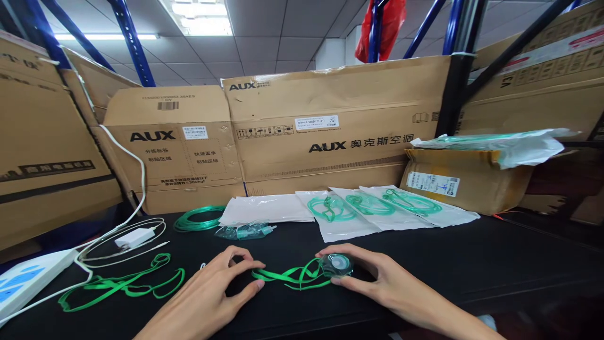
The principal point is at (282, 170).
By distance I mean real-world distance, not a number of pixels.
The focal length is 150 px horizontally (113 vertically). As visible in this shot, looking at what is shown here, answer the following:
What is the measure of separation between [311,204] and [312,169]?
0.154 metres

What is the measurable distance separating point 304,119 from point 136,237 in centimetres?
62.1

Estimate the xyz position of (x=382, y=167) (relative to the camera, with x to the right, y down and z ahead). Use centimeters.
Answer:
(37.6, -1.5, 55.9)

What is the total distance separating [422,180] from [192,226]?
734 millimetres

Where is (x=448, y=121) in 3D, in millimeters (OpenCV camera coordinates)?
(576, -228, 516)

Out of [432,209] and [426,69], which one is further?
[426,69]

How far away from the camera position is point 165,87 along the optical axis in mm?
473

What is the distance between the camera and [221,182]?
0.514 m

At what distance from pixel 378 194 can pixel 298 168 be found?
0.992 feet

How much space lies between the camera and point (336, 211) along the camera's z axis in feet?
1.413

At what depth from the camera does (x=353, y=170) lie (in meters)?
0.538

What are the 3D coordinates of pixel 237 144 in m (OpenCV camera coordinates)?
(-0.148, -0.114, 0.487)

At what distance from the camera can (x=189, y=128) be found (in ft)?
1.475

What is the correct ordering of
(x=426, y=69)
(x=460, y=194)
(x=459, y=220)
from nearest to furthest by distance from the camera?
1. (x=459, y=220)
2. (x=460, y=194)
3. (x=426, y=69)

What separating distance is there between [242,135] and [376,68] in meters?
0.496

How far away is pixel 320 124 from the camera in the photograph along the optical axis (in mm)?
482

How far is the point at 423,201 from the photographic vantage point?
469mm

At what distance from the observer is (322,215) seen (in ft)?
1.342

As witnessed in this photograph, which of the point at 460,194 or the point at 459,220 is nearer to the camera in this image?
the point at 459,220

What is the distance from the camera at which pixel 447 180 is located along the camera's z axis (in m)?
0.436

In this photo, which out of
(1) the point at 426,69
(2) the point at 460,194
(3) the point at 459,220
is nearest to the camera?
(3) the point at 459,220

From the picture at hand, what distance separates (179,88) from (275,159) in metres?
0.427
